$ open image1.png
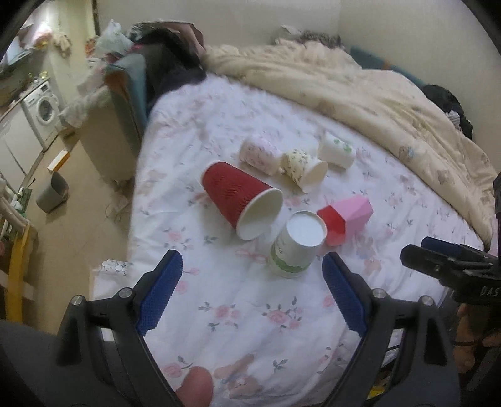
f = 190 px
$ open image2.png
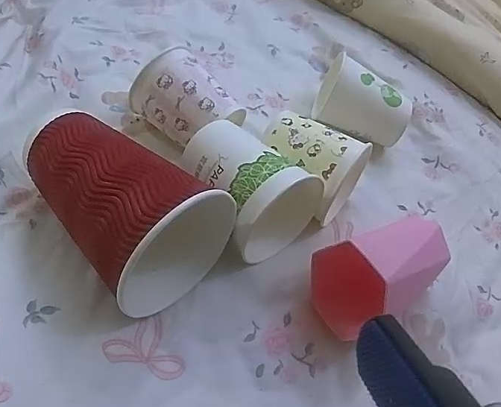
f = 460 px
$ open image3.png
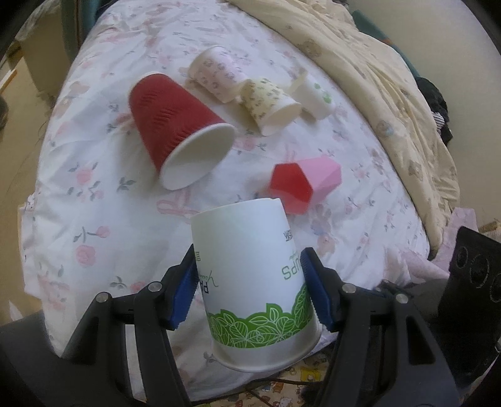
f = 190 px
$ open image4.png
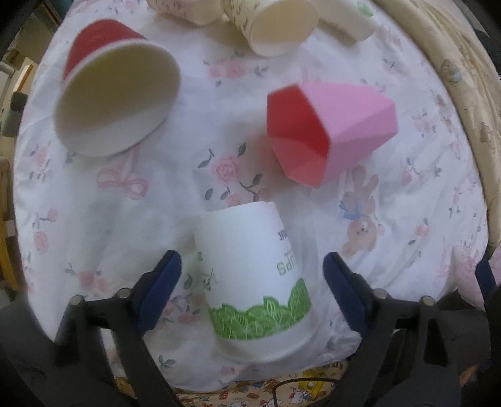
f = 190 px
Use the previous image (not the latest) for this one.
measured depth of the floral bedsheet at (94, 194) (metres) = 0.149
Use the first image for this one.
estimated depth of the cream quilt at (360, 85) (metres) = 0.679
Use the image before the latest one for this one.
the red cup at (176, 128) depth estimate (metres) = 0.139
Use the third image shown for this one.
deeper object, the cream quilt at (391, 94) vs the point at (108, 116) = cream quilt at (391, 94)
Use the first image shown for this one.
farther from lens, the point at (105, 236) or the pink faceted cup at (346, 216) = point at (105, 236)
